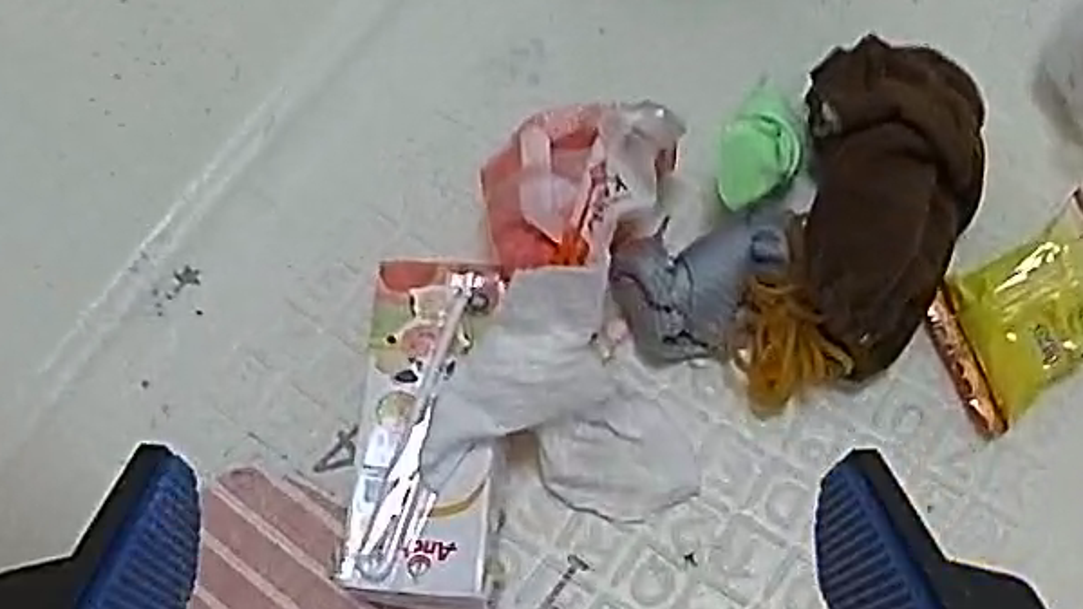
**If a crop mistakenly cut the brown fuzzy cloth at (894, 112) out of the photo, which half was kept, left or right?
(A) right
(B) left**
B

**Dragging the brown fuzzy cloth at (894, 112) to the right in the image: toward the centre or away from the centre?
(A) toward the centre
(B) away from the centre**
B

